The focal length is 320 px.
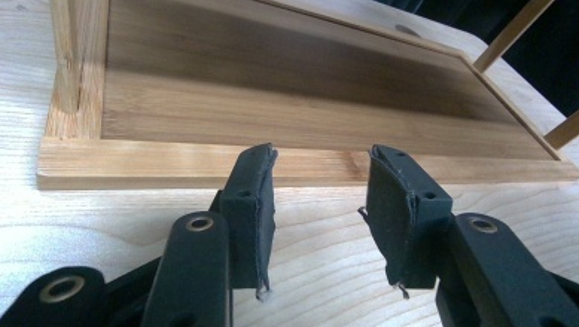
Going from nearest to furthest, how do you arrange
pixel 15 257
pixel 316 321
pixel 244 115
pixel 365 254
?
pixel 15 257 → pixel 316 321 → pixel 365 254 → pixel 244 115

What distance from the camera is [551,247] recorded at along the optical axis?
24.0 centimetres

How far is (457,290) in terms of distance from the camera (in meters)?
0.07

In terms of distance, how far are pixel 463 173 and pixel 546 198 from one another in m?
0.12

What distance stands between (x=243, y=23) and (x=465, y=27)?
1.61 m

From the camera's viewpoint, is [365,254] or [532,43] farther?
[532,43]

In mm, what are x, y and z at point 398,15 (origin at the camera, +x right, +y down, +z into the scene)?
(166, -227, 488)

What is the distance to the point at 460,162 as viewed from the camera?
0.25 metres

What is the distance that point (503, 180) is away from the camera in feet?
0.88

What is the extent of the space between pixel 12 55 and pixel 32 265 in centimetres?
11.5

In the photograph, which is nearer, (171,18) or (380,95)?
(171,18)

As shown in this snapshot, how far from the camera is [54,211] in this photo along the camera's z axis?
12.2cm

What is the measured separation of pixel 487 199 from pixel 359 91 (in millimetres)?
131

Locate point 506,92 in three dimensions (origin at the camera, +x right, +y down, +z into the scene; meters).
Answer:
(0.301, -0.098, 0.442)

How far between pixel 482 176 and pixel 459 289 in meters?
0.22

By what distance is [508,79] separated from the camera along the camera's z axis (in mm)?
489

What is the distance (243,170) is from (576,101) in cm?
147.5

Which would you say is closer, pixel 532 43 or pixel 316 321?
pixel 316 321

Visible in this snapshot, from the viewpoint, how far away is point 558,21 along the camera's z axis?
114.3 cm

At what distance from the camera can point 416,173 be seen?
0.281 feet

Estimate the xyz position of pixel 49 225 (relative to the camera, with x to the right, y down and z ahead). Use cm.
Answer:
(-8.9, 2.3, 11.9)

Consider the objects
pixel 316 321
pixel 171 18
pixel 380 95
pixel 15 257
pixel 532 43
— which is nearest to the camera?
pixel 15 257

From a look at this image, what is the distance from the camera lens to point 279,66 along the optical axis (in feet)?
0.81
